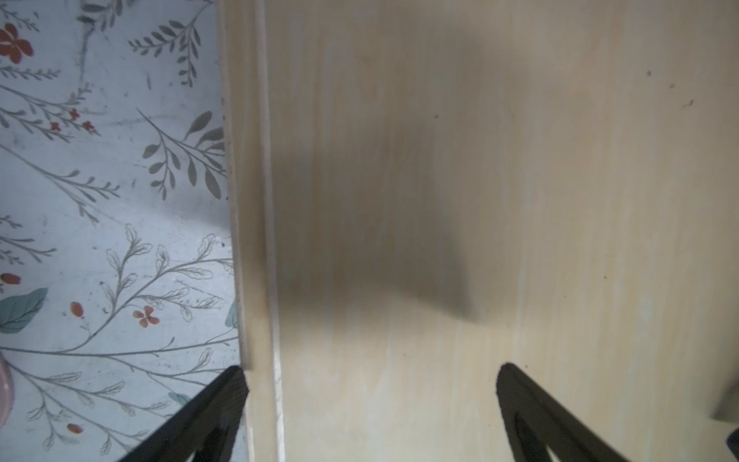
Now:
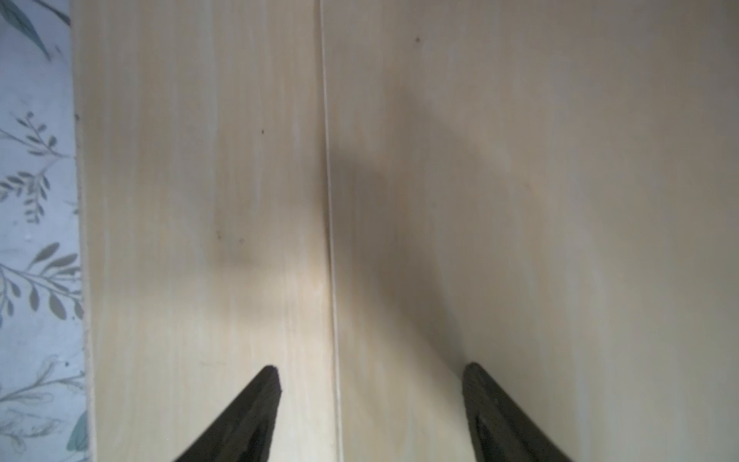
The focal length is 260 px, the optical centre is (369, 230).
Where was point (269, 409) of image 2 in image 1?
on the gripper
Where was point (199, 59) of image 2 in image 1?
out of view
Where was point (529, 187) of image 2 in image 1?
out of view
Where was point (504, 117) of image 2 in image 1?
out of view
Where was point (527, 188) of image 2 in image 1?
out of view
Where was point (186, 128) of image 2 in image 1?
out of view
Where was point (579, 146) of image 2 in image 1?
out of view
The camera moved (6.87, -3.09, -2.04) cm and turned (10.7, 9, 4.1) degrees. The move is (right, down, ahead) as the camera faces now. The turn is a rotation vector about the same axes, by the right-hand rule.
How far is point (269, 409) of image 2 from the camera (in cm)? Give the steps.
In image 1: it moves with the camera, so can't triangulate
Depth ≈ 8.7 cm
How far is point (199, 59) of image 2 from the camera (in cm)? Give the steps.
In image 1: out of view, so can't triangulate
Depth ≈ 12.2 cm
